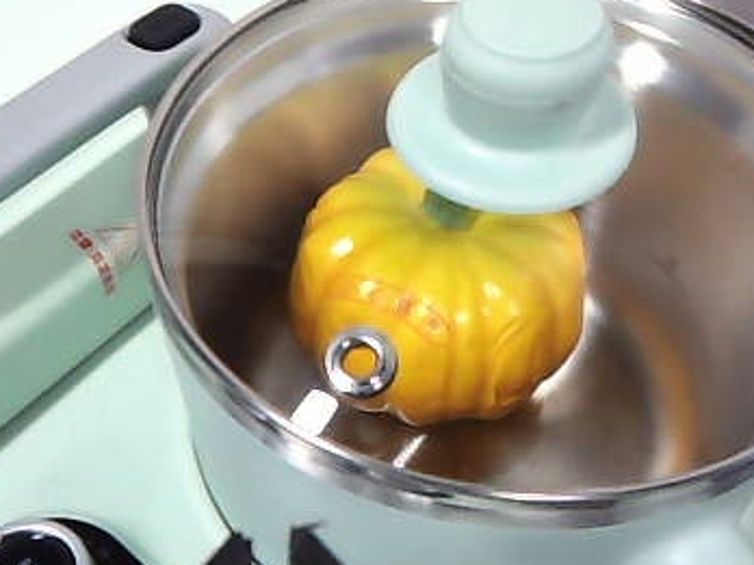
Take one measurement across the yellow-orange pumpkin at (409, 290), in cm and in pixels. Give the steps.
Physical size ~ 7.8 cm
Edge pixels: (297, 251), (573, 348)
Size in pixels = sqrt((573 - 297)**2 + (348 - 251)**2) = 293 px
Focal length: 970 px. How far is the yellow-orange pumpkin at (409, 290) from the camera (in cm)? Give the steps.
Depth = focal length * physical size / size in pixels = 970 * 7.8 / 293 = 25.8 cm
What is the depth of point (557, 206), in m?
0.187
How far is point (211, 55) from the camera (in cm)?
23.7
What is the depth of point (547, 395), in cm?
28.4
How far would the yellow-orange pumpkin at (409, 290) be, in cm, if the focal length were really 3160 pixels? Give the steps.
Depth = focal length * physical size / size in pixels = 3160 * 7.8 / 293 = 84.1 cm
